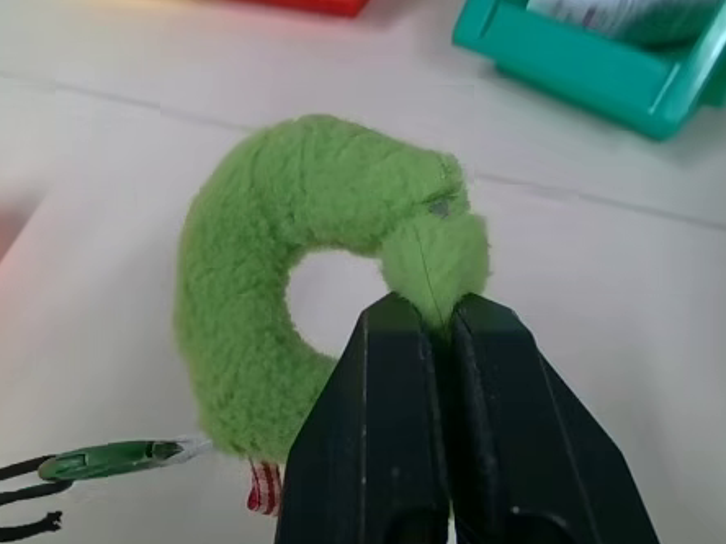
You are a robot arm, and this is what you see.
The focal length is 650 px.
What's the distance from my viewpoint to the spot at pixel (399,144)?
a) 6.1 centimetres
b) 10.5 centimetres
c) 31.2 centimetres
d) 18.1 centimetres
b)
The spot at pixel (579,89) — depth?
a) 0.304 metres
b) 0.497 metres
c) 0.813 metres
a)
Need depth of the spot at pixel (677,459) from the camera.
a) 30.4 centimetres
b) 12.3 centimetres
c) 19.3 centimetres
c)
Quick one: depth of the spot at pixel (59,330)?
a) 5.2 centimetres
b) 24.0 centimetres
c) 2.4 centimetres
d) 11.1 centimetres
b)
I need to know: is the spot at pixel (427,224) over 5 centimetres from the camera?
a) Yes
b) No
a)
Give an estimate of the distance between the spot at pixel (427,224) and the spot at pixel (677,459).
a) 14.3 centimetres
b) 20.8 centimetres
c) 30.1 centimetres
a)
